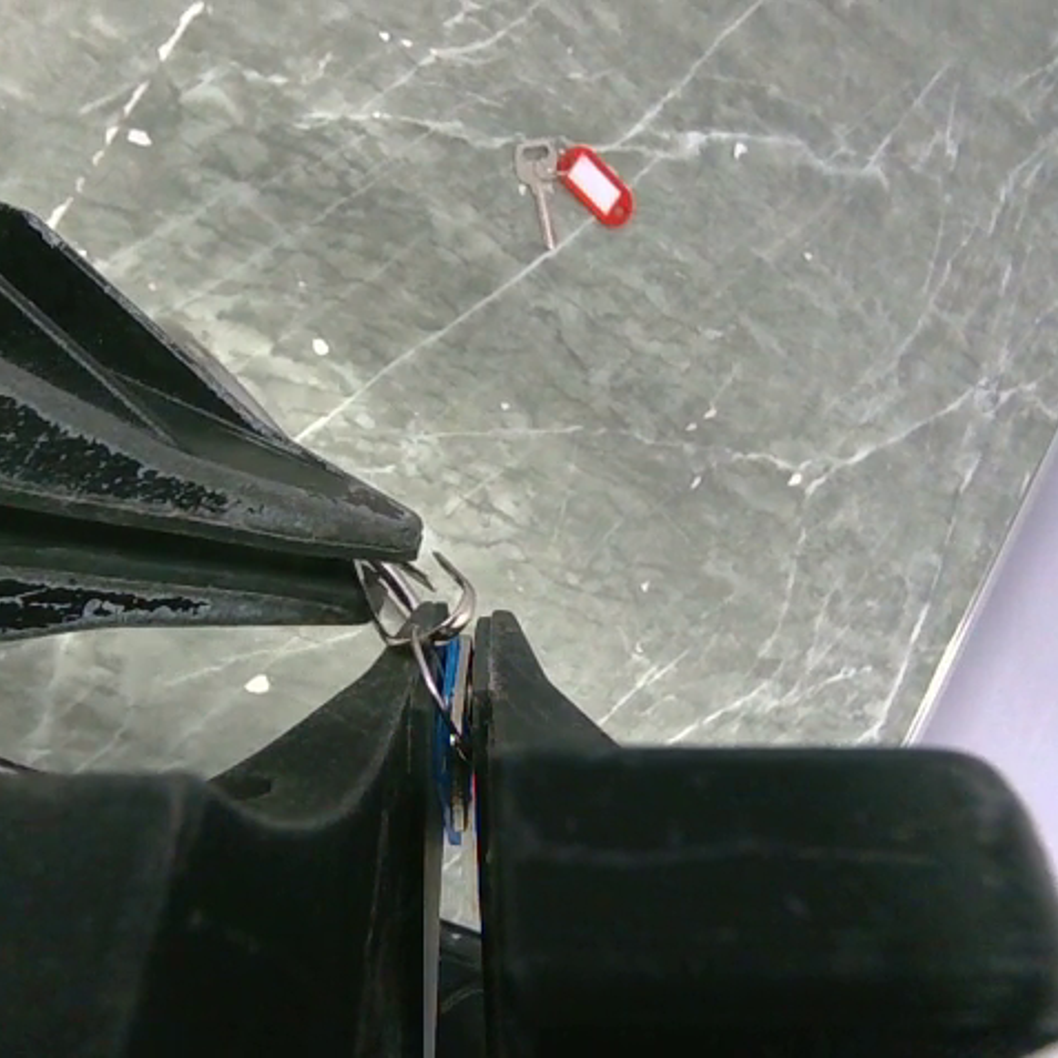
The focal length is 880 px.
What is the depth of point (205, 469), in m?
0.105
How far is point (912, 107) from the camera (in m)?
0.539
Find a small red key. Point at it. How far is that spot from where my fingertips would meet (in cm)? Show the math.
Where the fingertips would meet: pixel (484, 618), depth ≈ 14.9 cm
Small red key: pixel (586, 176), depth ≈ 44.3 cm
Ahead = object depth - fingertip depth = 44.3 - 14.9 = 29.4 cm
Right of the fingertips ≈ 4.6 cm
Down from the fingertips ≈ -19.2 cm
Straight-line distance = sqrt(ahead^2 + right^2 + down^2) = sqrt(29.4^2 + 4.6^2 + (-19.2)^2) = 35.4 cm
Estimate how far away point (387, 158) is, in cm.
40.3
